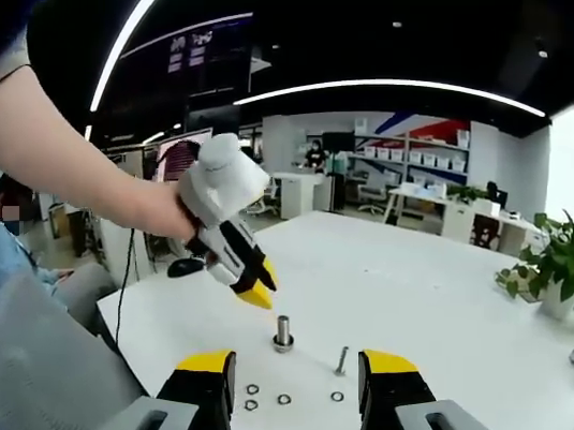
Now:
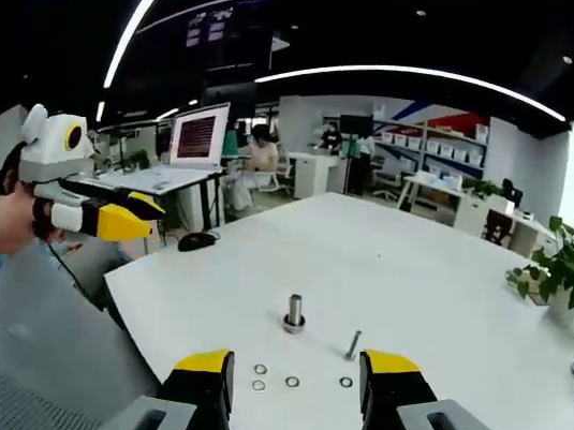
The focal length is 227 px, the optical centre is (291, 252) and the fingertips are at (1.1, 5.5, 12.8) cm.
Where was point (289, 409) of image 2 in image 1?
[282, 425]
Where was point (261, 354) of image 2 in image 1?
[252, 374]
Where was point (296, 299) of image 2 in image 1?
[284, 320]
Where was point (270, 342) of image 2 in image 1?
[261, 362]
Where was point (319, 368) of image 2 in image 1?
[310, 384]
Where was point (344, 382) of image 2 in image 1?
[336, 397]
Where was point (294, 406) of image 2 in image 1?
[287, 423]
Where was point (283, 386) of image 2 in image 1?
[276, 404]
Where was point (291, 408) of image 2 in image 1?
[284, 424]
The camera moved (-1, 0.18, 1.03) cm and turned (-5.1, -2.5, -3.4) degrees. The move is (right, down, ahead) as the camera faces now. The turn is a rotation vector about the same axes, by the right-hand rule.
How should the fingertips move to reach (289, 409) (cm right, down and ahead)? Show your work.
Match in image 1: (282, 425)
Lens distortion: too large to triangulate
Depth by eye ≈ 23.7 cm
Right of the camera ≈ -0.3 cm
Down from the camera ≈ 19.8 cm
Offset = (right, down, depth) − fingertips = (-0.3, 19.8, 23.7) − (1.1, 5.5, 12.8) = (-1.4, 14.3, 10.9) cm
Is that point where the fingertips would close? no
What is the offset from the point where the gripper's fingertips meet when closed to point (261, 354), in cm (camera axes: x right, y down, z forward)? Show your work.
Match in image 1: (252, 374)
Lens distortion: too large to triangulate
Depth by eye ≈ 31.6 cm
Right of the camera ≈ -4.5 cm
Down from the camera ≈ 15.4 cm
Offset = (right, down, depth) − fingertips = (-4.5, 15.4, 31.6) − (1.1, 5.5, 12.8) = (-5.6, 9.9, 18.8) cm
Is that point where the fingertips would close? no
